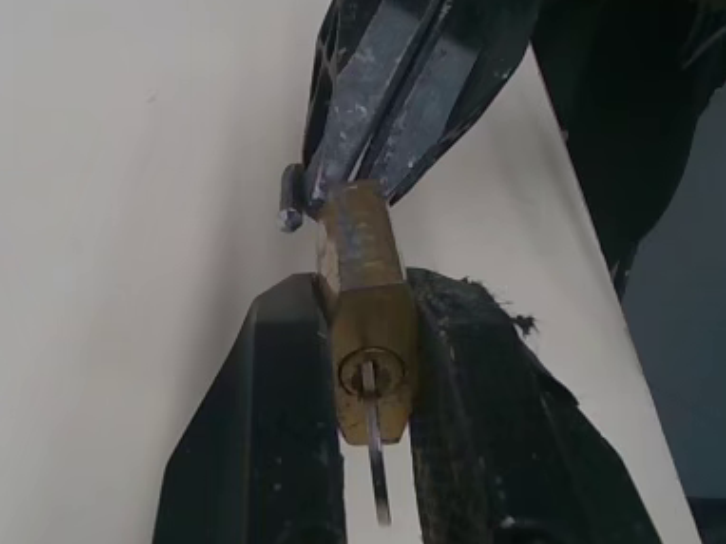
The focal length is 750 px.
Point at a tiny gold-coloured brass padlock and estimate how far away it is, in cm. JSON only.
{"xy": [365, 310], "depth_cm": 8.6}
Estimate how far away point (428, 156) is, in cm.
11.8
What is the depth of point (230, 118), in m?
0.337
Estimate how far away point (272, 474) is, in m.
0.062
